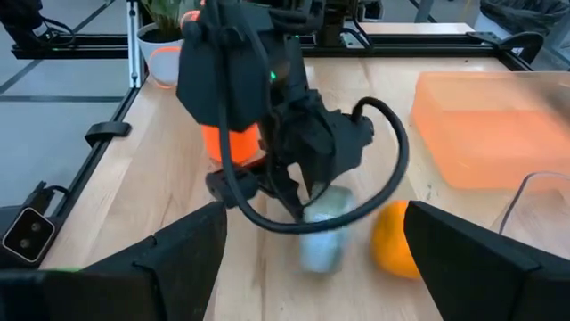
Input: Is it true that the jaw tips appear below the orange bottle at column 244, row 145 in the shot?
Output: yes
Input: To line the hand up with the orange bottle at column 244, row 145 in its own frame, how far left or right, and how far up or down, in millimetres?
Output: 67 millimetres to the left, 56 millimetres down
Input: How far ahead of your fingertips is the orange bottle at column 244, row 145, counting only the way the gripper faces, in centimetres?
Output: 26.3 centimetres
